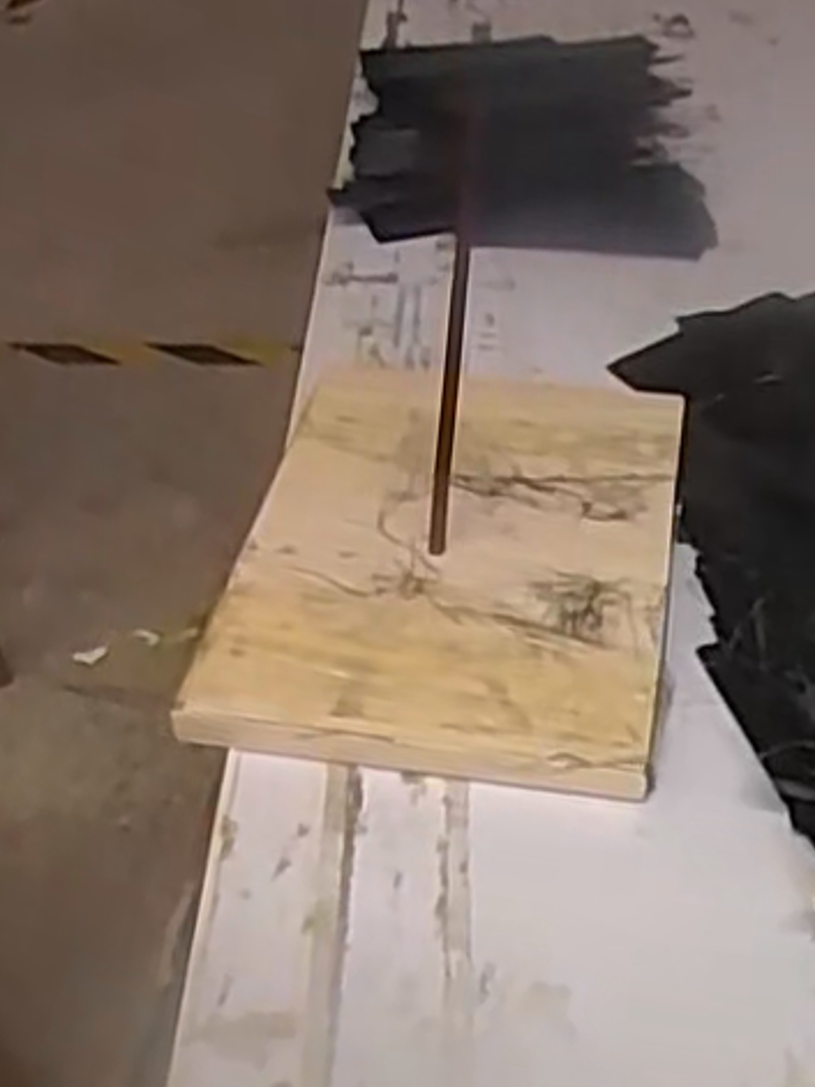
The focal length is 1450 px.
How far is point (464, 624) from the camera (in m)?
0.644
